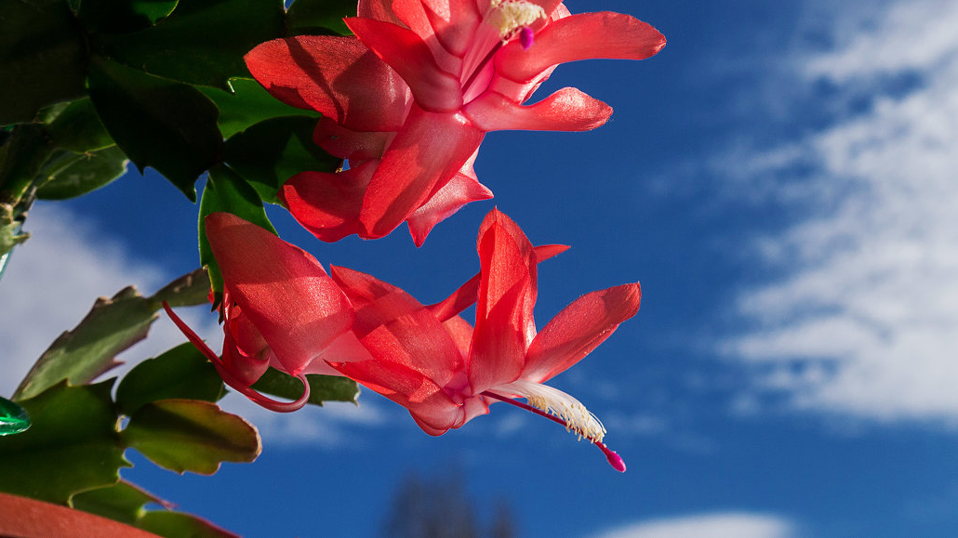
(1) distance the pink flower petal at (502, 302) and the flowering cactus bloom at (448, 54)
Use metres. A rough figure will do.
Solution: The distance is about 0.04 m.
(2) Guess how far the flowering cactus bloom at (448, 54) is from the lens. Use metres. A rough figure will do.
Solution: Around 0.18 m.
